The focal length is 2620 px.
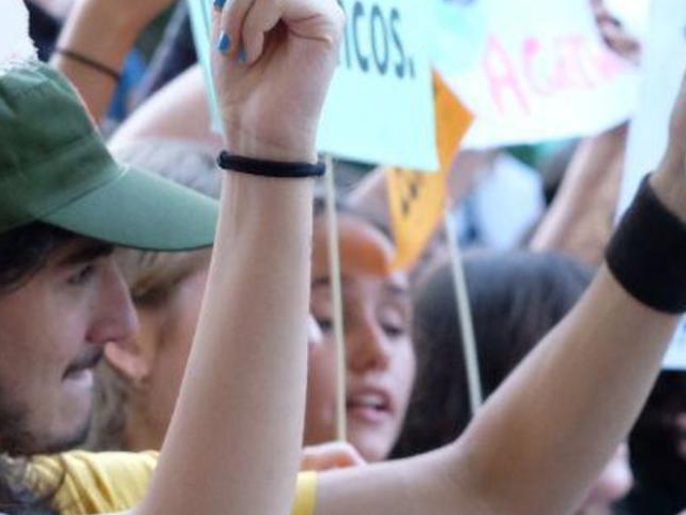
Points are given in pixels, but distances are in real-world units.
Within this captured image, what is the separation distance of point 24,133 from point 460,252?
1646 millimetres

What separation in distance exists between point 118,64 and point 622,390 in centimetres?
102

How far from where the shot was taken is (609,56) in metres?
3.95

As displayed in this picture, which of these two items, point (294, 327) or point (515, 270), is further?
point (515, 270)

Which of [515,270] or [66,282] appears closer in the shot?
[66,282]

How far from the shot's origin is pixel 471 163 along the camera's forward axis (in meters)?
4.31

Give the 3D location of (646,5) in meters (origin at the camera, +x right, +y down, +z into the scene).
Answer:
(0.46, -0.38, 3.96)

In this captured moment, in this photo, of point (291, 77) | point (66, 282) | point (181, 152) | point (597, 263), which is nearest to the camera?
point (291, 77)

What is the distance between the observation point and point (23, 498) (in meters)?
2.46

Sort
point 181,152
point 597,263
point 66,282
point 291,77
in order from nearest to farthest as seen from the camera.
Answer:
point 291,77 → point 66,282 → point 181,152 → point 597,263

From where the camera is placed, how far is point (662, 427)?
156 inches

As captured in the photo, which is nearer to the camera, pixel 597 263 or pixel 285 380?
pixel 285 380

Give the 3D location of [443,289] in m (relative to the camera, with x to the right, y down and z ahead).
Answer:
(0.14, 0.05, 3.69)

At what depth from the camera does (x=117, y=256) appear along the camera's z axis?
278 centimetres

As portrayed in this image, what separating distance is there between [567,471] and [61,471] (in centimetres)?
49

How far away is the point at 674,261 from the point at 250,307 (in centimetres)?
72

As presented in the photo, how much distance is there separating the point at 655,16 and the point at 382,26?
1.85 feet

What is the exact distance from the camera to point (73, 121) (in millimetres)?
2329

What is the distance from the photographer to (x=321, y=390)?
10.4 feet

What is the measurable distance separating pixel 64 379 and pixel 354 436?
106 cm

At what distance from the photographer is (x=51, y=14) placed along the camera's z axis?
12.4ft

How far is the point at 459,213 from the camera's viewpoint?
21.9 feet

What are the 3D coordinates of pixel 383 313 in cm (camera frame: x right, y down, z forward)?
(5, 7, 340)
